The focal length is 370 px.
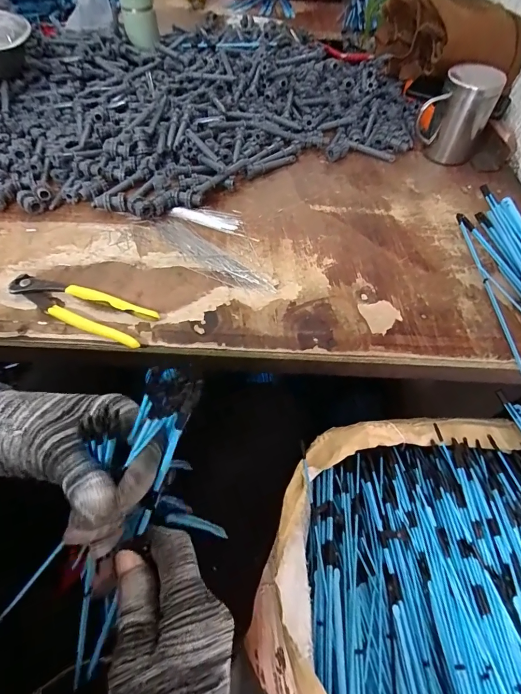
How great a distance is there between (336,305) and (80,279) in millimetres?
301

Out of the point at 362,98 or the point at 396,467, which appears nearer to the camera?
the point at 396,467

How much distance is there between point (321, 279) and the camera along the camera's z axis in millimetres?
449

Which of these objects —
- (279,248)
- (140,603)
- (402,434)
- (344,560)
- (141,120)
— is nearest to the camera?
(140,603)

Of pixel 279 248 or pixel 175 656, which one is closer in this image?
pixel 175 656

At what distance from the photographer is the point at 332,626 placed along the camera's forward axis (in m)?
0.36

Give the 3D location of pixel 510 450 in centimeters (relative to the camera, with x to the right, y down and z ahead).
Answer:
(28.5, 11.4, 42.8)

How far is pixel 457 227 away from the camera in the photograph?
0.50m

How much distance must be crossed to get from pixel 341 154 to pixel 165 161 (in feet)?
0.92

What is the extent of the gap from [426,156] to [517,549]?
0.57 metres

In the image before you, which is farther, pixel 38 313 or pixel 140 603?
pixel 38 313

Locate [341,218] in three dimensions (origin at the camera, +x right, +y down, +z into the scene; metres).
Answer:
(0.116, -0.186, 0.513)

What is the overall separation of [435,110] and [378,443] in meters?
0.53

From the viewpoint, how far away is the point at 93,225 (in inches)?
19.07

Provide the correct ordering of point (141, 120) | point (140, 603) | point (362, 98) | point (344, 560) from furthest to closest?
point (362, 98) > point (141, 120) > point (344, 560) > point (140, 603)

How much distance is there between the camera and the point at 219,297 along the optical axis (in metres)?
0.43

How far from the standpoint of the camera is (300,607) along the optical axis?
13.59 inches

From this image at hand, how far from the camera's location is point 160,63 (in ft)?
2.25

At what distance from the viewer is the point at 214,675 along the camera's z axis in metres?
0.22

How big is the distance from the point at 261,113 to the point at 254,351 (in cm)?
47.7

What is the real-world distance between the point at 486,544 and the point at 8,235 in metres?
0.63

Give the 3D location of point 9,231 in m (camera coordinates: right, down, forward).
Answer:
(-0.319, -0.150, 0.471)

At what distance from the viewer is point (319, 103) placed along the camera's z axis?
643 mm
